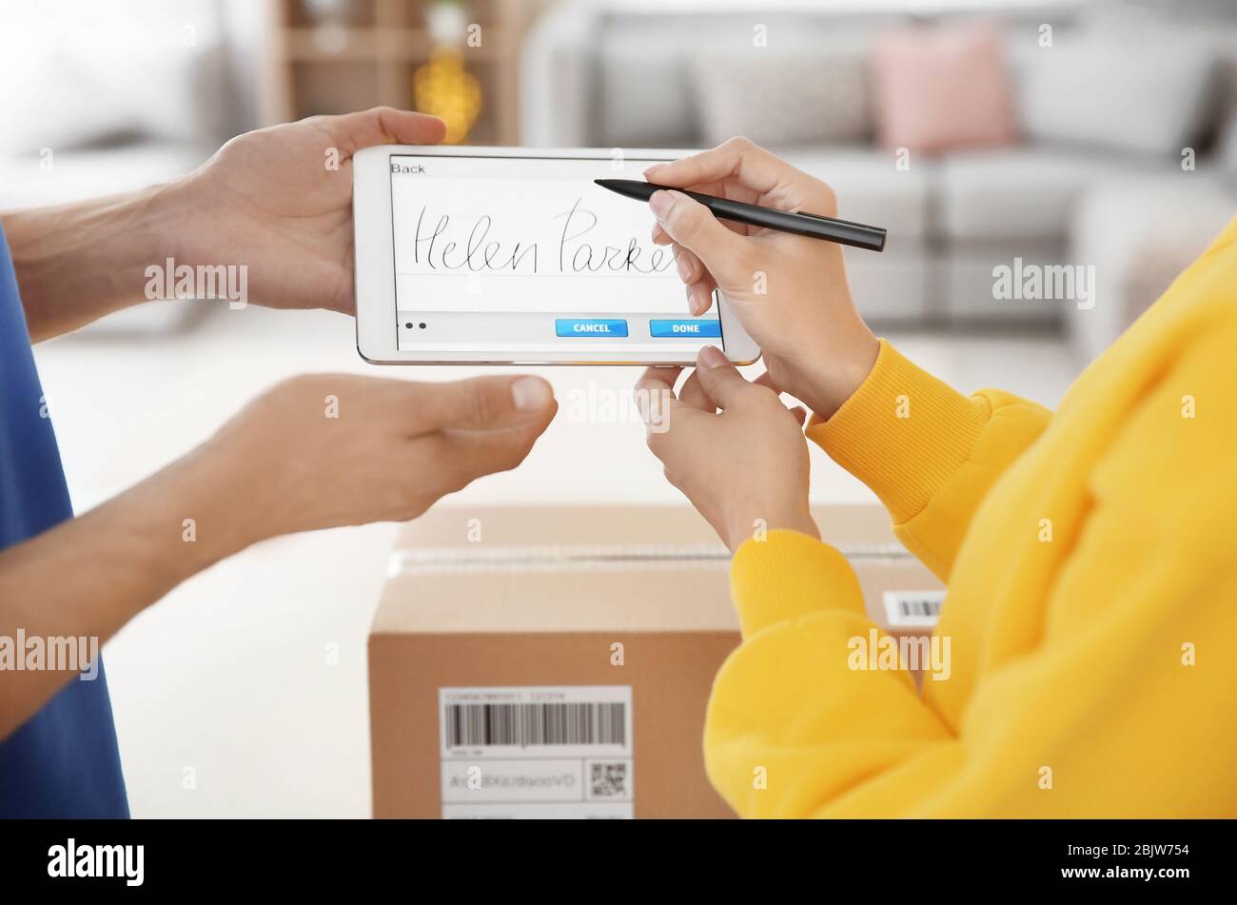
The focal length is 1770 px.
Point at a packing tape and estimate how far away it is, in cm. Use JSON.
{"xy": [598, 559], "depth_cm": 101.6}
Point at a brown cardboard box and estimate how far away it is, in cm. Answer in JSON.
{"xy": [568, 659], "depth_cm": 93.2}
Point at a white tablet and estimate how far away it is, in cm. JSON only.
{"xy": [520, 264], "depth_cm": 96.9}
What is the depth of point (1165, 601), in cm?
66.3
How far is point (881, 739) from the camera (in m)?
0.741
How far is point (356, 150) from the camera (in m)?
0.976
